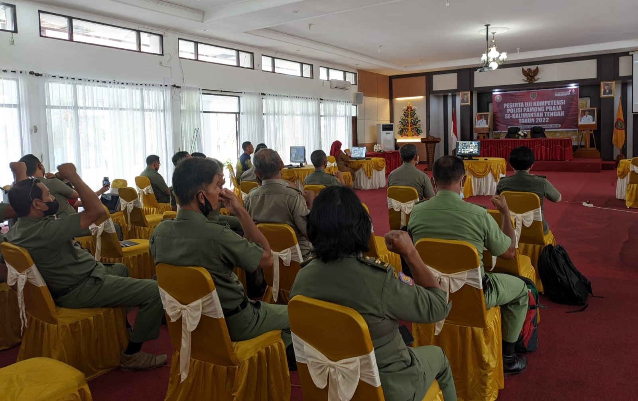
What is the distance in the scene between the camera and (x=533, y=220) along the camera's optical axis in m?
3.91

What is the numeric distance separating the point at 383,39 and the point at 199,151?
5.32 m

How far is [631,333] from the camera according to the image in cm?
323

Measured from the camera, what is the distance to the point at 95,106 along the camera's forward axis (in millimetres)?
8180

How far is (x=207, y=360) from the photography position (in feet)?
7.30

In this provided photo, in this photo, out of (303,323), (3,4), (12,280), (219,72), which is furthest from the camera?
(219,72)

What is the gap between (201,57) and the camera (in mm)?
10383

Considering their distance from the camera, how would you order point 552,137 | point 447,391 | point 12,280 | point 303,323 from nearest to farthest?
1. point 303,323
2. point 447,391
3. point 12,280
4. point 552,137

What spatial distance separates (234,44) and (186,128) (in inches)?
102

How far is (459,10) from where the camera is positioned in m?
8.96

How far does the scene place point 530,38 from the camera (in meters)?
12.1

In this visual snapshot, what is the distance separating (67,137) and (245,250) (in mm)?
6989

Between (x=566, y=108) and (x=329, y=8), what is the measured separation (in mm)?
10722

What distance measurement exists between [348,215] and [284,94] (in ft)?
37.8

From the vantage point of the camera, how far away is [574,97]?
49.6 ft

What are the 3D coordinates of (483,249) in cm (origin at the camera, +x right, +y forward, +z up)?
(91, 260, -27)

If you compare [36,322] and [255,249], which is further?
[36,322]

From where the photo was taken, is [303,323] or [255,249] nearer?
[303,323]

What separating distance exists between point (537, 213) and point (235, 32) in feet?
25.4

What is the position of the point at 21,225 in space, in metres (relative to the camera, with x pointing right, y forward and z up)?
(-1.66, 2.61, -0.14)

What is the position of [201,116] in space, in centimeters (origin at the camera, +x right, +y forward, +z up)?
(-264, 1045, 188)

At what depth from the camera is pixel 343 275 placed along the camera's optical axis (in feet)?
5.17
